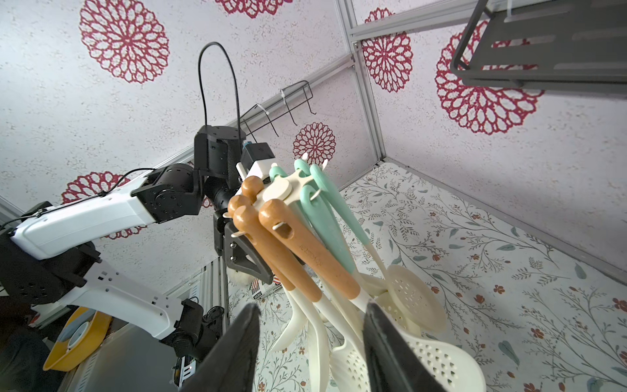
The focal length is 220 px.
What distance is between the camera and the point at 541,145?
40.7cm

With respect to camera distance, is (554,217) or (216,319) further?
(216,319)

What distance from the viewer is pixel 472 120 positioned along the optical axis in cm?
50.3

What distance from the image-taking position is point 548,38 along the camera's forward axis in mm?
280

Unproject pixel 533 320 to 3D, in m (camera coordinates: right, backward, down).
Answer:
(0.377, -0.370, 0.203)

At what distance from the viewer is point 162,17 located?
1.728ft

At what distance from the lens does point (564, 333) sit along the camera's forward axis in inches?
13.61

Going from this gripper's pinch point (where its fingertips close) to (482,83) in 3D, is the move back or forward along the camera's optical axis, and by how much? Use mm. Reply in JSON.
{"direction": "forward", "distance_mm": 248}

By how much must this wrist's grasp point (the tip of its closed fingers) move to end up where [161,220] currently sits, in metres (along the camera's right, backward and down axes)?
(-0.225, -0.233, -0.011)

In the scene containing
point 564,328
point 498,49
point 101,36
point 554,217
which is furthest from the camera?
point 101,36

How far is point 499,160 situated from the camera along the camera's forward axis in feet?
1.621

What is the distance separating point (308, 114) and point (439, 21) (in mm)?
422

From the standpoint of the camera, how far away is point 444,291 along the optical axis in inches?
17.98

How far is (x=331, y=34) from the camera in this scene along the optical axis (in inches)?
26.85

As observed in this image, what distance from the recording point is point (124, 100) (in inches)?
22.18

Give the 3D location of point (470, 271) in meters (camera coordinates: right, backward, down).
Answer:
(0.339, -0.463, 0.157)

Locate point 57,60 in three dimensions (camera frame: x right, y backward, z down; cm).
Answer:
(-57.2, -49.3, -27.6)

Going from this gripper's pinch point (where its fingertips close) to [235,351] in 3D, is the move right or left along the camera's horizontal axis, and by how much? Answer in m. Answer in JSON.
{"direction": "left", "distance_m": 0.024}

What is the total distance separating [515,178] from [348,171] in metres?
0.530

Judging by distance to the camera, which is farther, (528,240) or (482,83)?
(528,240)

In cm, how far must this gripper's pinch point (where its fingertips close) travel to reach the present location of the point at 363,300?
10.0

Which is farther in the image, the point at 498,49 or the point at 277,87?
the point at 277,87

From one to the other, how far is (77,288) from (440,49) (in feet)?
2.696

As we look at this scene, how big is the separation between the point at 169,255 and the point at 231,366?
87.5cm

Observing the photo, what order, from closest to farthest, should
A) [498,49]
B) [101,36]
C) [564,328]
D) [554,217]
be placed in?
1. [498,49]
2. [564,328]
3. [554,217]
4. [101,36]

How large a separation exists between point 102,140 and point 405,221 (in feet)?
2.788
